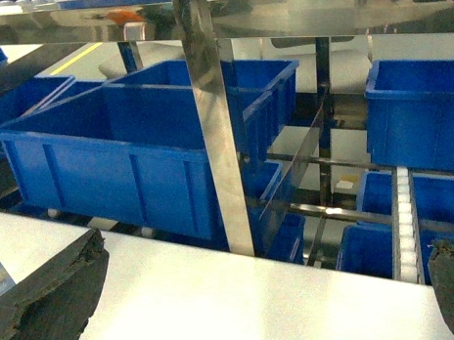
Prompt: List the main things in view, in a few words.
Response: blue bins, metal rack, white surface, dark gripper fingers

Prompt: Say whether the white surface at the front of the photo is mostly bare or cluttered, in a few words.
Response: mostly bare

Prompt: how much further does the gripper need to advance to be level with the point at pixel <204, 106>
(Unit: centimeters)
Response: 30.6 centimetres.

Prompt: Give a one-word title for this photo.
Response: Bins

